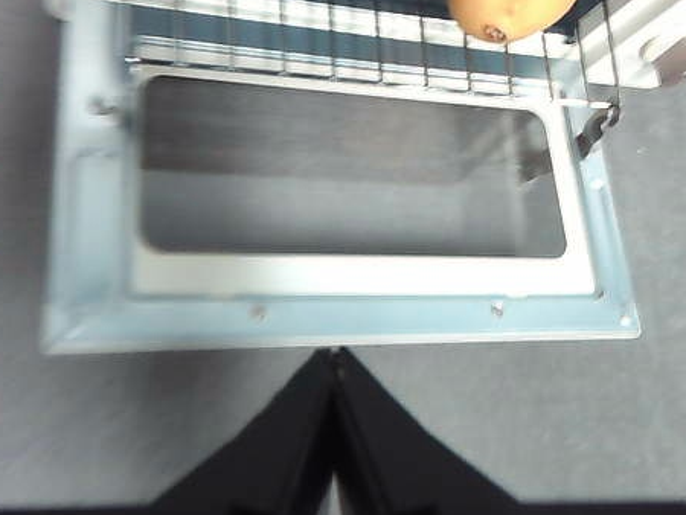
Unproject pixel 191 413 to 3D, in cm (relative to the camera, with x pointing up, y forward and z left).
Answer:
(-7.5, 33.3, 7.2)

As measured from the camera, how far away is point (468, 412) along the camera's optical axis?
379 millimetres

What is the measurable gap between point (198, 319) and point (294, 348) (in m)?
0.073

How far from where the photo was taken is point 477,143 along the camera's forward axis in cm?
42.3

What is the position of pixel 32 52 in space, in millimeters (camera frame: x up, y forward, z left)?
(105, 350, 159)

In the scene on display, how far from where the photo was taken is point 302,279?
318 mm

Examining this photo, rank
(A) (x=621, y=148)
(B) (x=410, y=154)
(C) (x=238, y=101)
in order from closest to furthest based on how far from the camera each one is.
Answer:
(C) (x=238, y=101) → (B) (x=410, y=154) → (A) (x=621, y=148)

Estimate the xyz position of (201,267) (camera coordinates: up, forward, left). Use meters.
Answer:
(-0.004, 0.305, 0.062)

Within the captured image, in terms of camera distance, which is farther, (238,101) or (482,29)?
(238,101)

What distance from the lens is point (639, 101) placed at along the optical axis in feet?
1.554

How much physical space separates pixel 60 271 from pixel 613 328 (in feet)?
0.883

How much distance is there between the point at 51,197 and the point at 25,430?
109mm

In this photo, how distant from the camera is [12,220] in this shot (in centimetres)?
32.8

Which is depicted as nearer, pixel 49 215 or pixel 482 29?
pixel 482 29

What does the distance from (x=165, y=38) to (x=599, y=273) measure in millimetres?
252

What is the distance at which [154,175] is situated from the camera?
1.161 feet

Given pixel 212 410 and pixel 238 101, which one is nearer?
pixel 212 410

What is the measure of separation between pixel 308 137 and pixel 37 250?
153 mm

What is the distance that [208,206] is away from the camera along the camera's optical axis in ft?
1.178

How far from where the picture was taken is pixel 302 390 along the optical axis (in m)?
0.110

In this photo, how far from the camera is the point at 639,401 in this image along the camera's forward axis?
0.415 meters

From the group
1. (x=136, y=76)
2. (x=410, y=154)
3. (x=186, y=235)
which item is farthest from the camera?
(x=410, y=154)

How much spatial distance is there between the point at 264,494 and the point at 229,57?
11.67 inches
